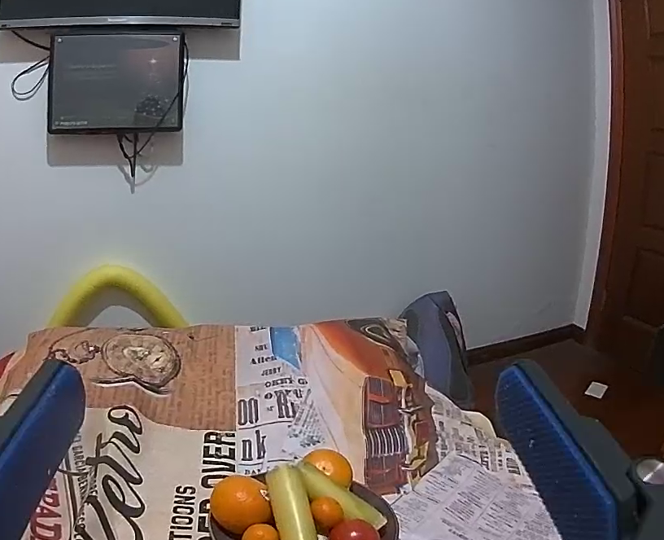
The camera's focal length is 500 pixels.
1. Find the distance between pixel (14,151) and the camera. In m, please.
About 1.2 meters from the camera.
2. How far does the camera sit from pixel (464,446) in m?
I'd say 0.6 meters.
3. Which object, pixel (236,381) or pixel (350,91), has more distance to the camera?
I think pixel (350,91).
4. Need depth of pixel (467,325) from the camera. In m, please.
Approximately 2.1 meters.
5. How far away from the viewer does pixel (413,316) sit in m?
Depth: 1.7 meters.
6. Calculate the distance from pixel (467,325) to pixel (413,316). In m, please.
Close to 0.4 meters.
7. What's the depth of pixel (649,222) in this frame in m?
It's about 1.9 meters away.
